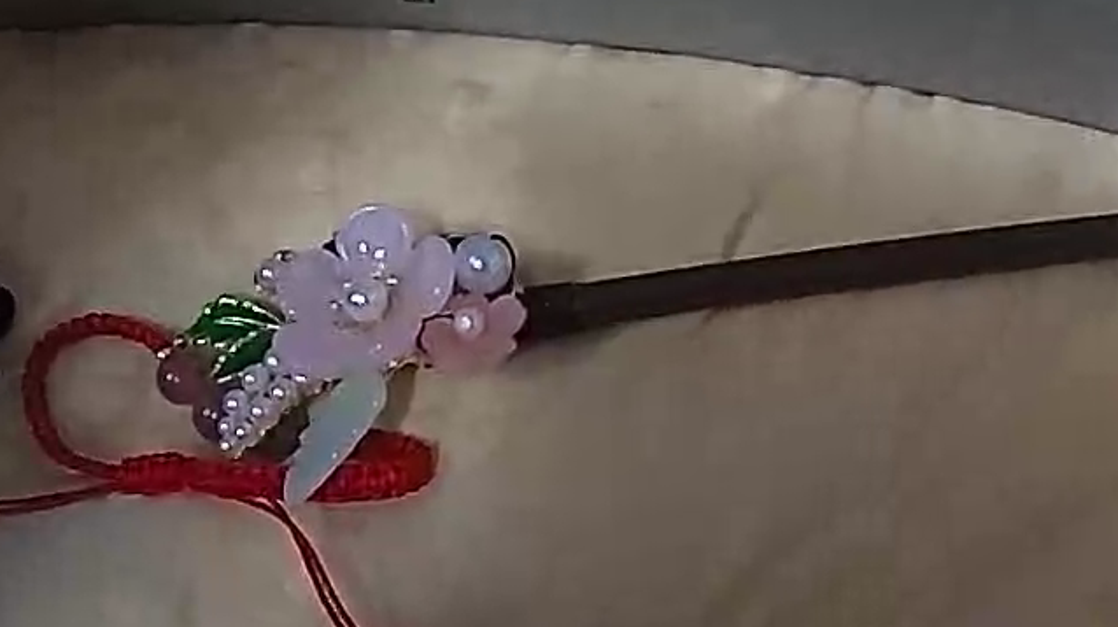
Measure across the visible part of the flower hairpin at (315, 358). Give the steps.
Actual size ~ 4.6 cm
Endpoints: (205, 437), (493, 233)
Size in the image = sqrt((493 - 205)**2 + (437 - 233)**2) = 353 px
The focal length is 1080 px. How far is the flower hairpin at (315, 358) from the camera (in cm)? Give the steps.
Depth = focal length * actual size / size in the image = 1080 * 4.6 / 353 = 14.1 cm
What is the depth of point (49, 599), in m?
0.13
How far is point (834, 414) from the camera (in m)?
0.12
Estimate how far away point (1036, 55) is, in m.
0.13
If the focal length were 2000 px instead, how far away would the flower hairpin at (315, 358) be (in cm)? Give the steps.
Depth = focal length * actual size / size in the image = 2000 * 4.6 / 353 = 26.1 cm
